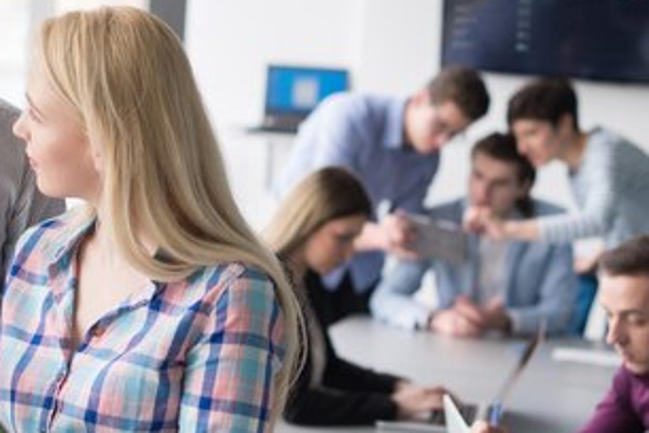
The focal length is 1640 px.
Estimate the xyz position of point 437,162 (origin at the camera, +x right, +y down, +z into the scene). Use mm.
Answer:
(391, -187, 5690)

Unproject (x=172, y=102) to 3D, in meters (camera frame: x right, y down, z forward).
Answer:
(-0.17, -0.12, 1.78)

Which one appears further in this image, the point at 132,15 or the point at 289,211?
the point at 289,211

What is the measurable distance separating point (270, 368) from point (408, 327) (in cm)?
331

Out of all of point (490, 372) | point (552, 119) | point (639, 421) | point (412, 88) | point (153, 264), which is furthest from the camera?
point (412, 88)

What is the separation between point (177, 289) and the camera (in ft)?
5.85

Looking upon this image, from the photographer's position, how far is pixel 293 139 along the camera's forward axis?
7.20 m

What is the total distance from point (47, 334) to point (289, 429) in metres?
1.90

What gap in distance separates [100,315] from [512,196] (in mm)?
3595

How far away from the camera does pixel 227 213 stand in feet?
6.01

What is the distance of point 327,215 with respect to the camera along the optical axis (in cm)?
397

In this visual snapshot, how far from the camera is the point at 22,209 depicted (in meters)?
2.18

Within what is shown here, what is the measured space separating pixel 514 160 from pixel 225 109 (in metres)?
2.38

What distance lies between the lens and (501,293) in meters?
5.32

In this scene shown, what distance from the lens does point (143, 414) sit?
5.72 feet

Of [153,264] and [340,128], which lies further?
[340,128]

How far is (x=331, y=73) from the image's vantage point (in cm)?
715

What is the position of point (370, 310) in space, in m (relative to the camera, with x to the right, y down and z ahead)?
(0.15, 0.30, 5.28)

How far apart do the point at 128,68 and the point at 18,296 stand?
1.05 ft

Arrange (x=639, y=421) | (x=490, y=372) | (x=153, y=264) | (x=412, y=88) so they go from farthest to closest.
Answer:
(x=412, y=88) → (x=490, y=372) → (x=639, y=421) → (x=153, y=264)

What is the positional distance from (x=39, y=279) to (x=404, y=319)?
324cm

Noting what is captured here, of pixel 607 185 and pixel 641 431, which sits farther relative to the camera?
pixel 607 185

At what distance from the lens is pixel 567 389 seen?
437 cm
